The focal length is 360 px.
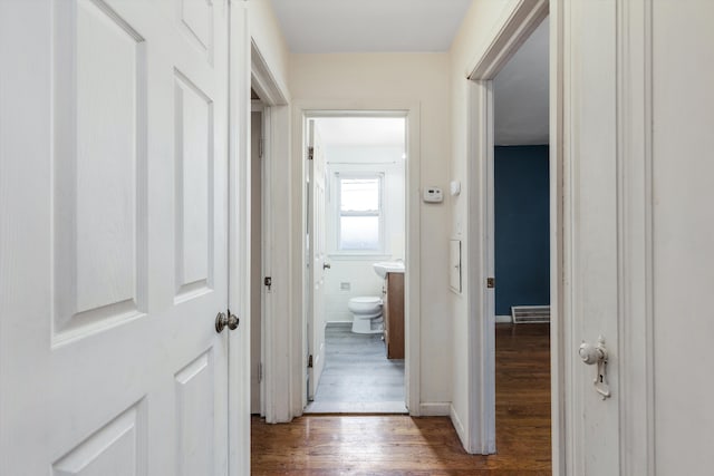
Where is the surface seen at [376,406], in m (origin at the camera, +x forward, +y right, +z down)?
(2.42, 0.13, 1.13)

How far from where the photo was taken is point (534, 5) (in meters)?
1.28

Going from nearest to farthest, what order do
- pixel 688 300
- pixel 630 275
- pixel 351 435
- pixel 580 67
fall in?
pixel 688 300 < pixel 630 275 < pixel 580 67 < pixel 351 435

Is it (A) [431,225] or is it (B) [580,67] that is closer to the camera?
(B) [580,67]

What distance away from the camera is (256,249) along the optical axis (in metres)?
2.30

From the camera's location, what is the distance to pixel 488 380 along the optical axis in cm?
189

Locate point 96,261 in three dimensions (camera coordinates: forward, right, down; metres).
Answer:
(0.61, -0.44, 0.04)

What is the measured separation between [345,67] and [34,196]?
2.17 metres

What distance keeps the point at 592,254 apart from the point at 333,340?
3.38 m

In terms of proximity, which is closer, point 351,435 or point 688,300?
point 688,300

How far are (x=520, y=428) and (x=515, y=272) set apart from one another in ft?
10.3

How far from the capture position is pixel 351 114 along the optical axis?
2.38 m

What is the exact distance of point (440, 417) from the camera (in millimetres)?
2289

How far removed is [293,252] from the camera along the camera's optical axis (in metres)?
2.31

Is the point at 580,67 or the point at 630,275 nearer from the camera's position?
the point at 630,275

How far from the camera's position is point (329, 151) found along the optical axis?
464 cm

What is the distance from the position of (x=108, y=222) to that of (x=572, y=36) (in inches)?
47.0

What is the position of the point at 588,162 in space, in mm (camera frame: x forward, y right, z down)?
(909, 582, -191)

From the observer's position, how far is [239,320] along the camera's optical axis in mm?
1278

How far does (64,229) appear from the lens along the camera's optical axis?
54 cm

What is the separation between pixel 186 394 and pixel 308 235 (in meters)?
1.66

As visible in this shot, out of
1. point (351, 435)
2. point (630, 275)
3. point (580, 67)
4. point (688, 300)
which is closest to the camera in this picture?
point (688, 300)

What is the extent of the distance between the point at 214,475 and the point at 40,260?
0.89 m
